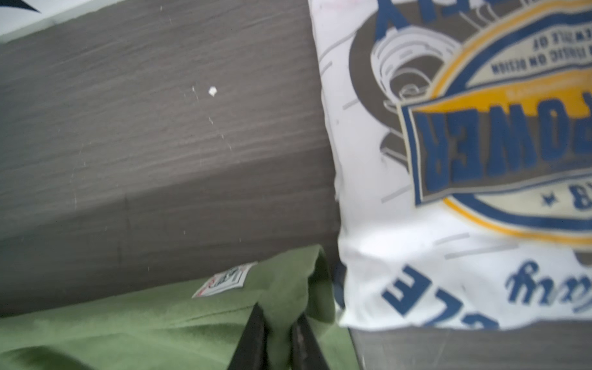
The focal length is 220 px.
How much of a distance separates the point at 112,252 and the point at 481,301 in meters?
0.292

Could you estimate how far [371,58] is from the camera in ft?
0.453

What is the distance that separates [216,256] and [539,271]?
0.677ft

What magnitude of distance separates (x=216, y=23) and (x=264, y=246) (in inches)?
7.47

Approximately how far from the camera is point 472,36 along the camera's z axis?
0.420 feet

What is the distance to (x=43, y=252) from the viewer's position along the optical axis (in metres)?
0.215

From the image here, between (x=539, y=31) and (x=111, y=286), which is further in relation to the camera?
(x=111, y=286)

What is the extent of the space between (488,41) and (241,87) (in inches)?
6.44

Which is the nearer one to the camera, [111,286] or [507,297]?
[507,297]

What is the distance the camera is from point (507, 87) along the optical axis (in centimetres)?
12.4

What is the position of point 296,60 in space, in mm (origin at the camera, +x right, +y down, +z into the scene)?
(0, -96, 179)

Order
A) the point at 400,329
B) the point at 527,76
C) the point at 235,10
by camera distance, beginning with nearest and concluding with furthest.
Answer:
1. the point at 527,76
2. the point at 400,329
3. the point at 235,10

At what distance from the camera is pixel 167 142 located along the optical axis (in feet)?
0.638

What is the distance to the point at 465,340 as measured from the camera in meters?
0.156

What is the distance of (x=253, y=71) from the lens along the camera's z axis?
0.603 ft

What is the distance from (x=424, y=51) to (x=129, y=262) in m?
0.282

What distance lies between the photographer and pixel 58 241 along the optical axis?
21.2cm

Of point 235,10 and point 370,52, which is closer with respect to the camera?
point 370,52

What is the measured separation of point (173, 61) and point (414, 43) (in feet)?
0.649

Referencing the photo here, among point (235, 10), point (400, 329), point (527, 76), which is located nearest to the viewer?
point (527, 76)

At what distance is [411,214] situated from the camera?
0.130 m

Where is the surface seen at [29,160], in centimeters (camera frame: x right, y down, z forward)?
(-29.7, -2.6, 22.2)

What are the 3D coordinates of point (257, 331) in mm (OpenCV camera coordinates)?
(-14, 49, 76)
